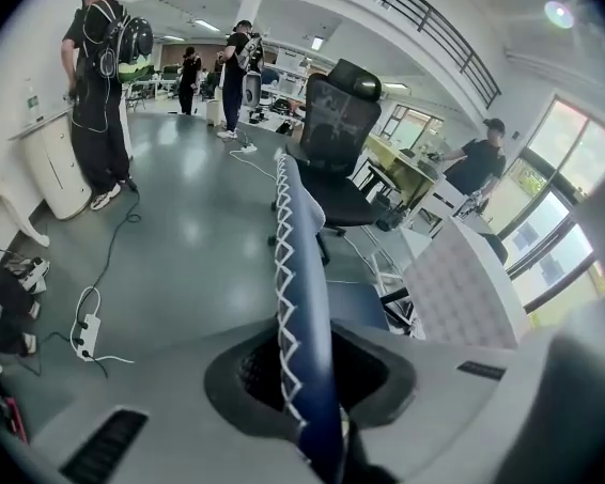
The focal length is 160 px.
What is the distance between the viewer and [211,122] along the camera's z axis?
212.8 cm

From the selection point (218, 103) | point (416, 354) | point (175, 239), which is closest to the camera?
point (416, 354)

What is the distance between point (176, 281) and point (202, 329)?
30.2cm

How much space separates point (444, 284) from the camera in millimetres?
540

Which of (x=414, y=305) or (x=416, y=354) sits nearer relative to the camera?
(x=416, y=354)

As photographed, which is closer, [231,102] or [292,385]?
[292,385]

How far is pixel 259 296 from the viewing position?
86.8cm

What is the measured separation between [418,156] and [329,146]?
57.01 inches

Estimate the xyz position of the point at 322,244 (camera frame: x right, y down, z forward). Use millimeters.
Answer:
(136, 15, 1103)

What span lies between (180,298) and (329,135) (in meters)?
1.27

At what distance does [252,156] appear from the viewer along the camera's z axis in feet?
6.05

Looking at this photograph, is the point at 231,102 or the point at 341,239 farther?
the point at 231,102

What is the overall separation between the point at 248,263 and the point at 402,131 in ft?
22.67

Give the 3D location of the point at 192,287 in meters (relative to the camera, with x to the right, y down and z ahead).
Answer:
(-0.595, 0.249, 0.769)

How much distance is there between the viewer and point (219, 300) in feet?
2.56

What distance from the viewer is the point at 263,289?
903 millimetres

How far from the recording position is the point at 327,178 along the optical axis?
102.9cm

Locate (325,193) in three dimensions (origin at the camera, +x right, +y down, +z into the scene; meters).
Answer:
(0.131, -0.277, 0.896)

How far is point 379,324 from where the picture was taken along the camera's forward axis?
19.83 inches

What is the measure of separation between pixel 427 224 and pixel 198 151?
3.73 metres

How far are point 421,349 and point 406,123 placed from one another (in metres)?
7.30

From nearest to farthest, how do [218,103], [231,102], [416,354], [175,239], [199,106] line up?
[416,354] < [175,239] < [231,102] < [218,103] < [199,106]

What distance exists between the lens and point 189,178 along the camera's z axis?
4.131 feet
